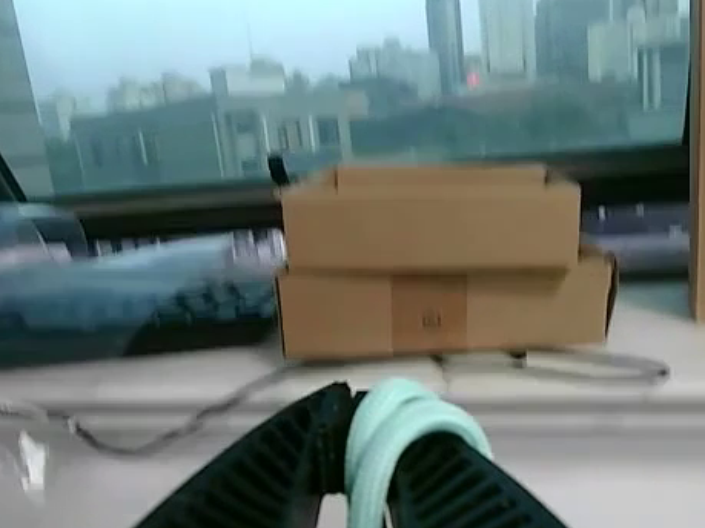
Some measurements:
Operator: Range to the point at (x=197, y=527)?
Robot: Maybe 9.4cm.
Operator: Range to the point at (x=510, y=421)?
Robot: Maybe 42.3cm.
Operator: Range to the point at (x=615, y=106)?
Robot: Maybe 63.7cm.
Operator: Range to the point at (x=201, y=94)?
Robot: Maybe 70.3cm.
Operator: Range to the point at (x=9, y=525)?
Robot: Maybe 56.5cm.
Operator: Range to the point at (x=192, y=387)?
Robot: Maybe 47.6cm.
